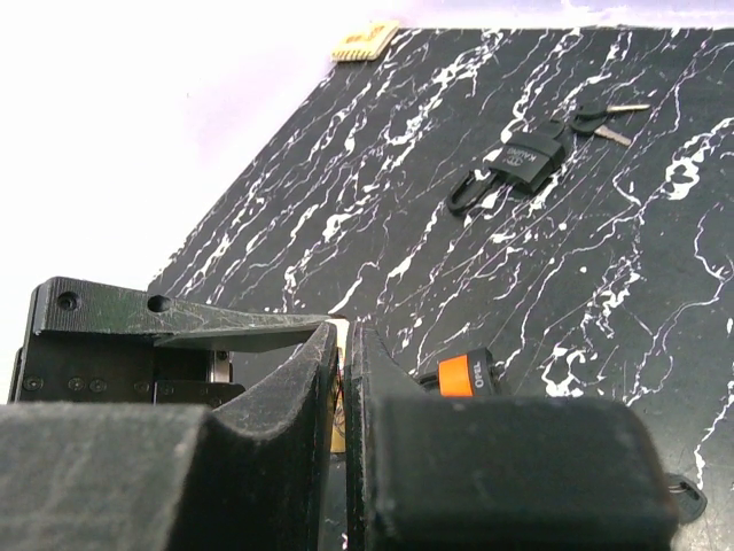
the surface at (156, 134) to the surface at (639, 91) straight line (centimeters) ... 60.2
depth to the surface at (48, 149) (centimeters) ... 56.5
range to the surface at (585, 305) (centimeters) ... 35.1
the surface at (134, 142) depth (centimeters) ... 62.4
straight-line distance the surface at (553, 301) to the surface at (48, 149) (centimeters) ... 61.7
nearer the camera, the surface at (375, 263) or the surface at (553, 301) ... surface at (553, 301)
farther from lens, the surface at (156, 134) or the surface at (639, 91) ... surface at (156, 134)
